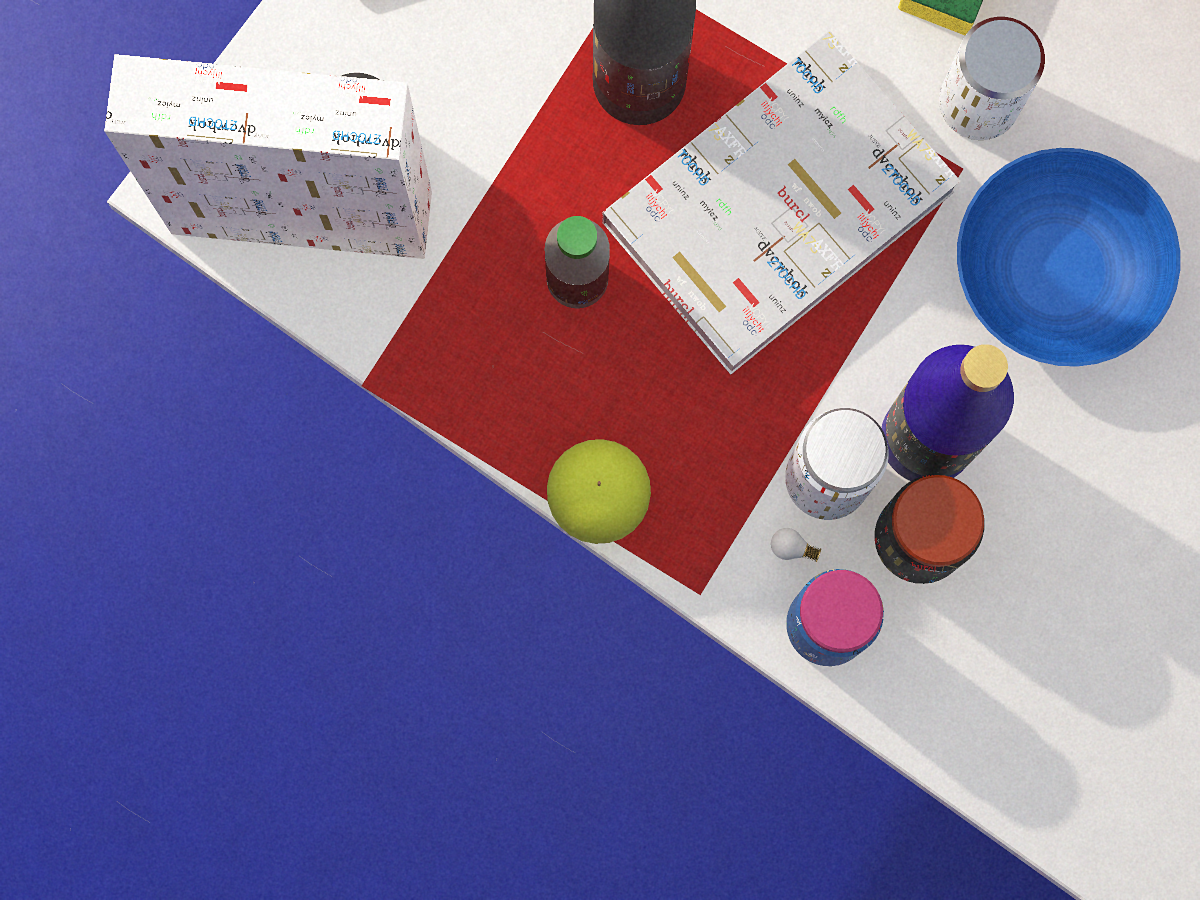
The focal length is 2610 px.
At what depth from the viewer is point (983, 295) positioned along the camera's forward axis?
2.07 m

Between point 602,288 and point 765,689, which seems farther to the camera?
point 765,689

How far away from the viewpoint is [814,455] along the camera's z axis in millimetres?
1919

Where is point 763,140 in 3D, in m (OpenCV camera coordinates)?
(0.130, -0.246, 2.072)

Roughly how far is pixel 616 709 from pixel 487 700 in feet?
0.46

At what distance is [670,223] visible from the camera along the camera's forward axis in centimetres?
206.1

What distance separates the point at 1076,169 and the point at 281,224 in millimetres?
630

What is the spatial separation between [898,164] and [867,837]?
3.249 feet

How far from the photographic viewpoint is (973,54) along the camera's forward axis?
6.549ft

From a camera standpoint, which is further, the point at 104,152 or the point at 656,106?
the point at 104,152

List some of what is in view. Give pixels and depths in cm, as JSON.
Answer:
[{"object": "jar", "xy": [836, 463], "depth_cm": 191.8}]

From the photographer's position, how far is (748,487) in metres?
2.06

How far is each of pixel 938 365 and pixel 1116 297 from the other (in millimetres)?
284

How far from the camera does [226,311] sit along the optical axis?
290.6 cm

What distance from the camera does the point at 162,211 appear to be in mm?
2019

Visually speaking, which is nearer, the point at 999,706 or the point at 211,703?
the point at 999,706

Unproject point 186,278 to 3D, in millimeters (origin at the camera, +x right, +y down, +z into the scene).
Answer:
(-461, -191, 2912)

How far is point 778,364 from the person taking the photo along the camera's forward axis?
6.826 ft
